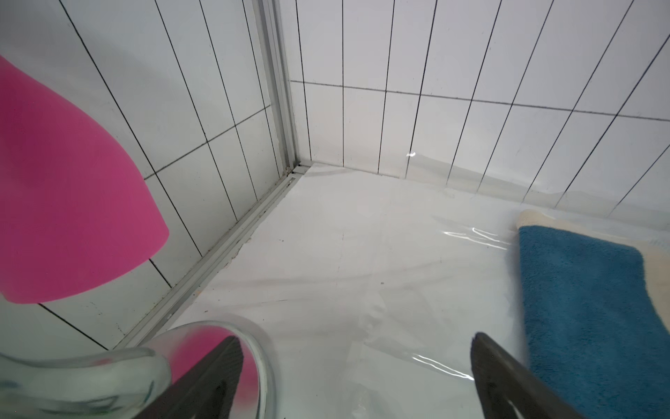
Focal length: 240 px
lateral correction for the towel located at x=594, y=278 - Right
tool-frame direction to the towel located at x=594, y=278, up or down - Down
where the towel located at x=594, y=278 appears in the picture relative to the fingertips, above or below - Above
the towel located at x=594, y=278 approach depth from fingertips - 138 mm
